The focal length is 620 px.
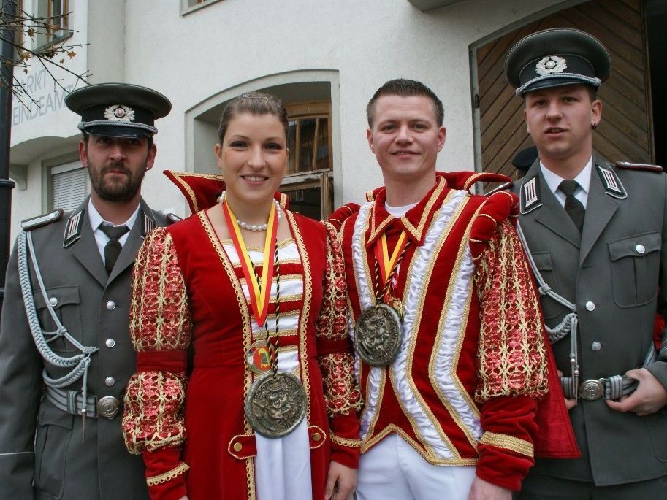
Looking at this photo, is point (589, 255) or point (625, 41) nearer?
point (589, 255)

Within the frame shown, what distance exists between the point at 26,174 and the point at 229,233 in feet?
30.0

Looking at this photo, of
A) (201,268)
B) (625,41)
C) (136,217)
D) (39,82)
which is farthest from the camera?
(39,82)

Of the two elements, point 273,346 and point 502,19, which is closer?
point 273,346

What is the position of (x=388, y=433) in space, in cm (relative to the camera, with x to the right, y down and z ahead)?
(19, 65, 219)

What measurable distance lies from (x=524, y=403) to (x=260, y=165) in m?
1.16

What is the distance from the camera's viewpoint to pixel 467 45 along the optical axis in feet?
17.2

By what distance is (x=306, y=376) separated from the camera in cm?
212

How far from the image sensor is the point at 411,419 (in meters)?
2.15

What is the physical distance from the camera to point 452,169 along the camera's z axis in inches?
210

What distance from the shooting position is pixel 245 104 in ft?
7.14

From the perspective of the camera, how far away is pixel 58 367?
2301mm

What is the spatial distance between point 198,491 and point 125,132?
1425 mm

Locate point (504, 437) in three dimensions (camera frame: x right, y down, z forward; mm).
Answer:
(537, 590, 1961)

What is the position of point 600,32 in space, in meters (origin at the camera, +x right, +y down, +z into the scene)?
(2.01, -1.64, 4.70)

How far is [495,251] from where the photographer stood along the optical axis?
2.11 m

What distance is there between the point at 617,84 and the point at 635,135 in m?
0.41

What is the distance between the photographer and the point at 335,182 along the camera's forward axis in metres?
6.21

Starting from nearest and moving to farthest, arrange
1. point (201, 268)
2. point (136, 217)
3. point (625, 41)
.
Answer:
point (201, 268), point (136, 217), point (625, 41)

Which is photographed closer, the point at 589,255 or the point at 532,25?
the point at 589,255

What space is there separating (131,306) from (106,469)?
60 cm

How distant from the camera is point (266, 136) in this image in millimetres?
2154

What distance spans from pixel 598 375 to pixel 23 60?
3.38 meters
